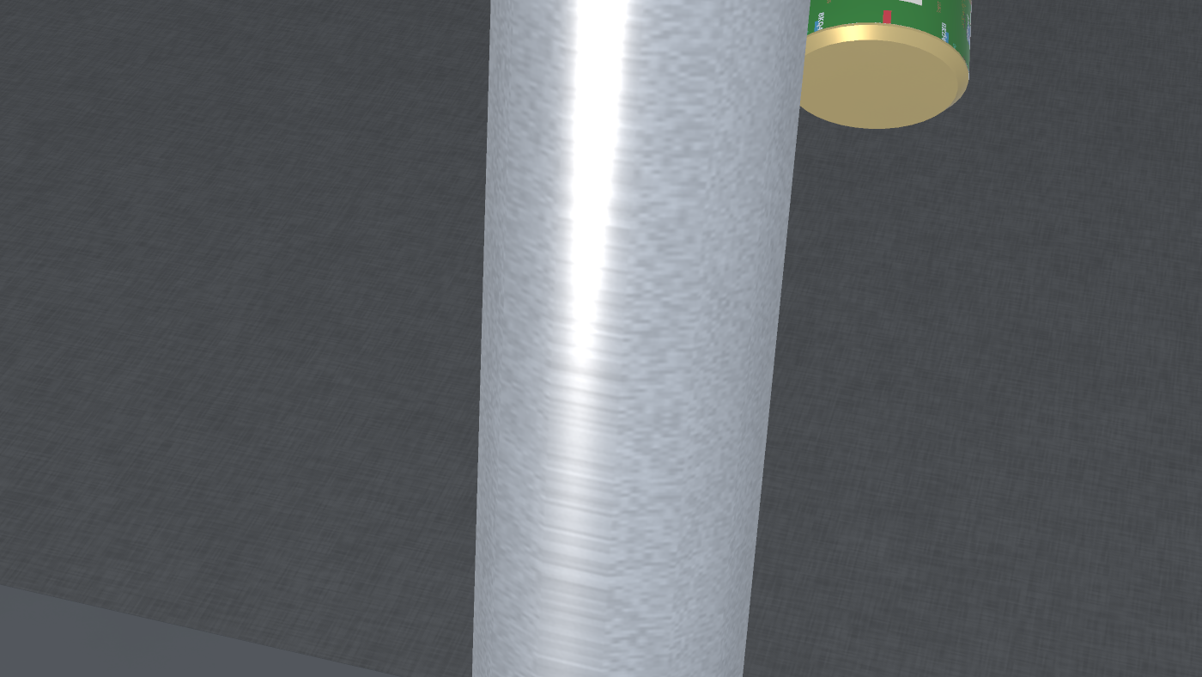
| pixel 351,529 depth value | 6.3 ft. |
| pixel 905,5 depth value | 2.5 ft. |
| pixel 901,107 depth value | 2.7 ft. |
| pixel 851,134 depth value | 8.2 ft. |
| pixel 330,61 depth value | 8.6 ft. |
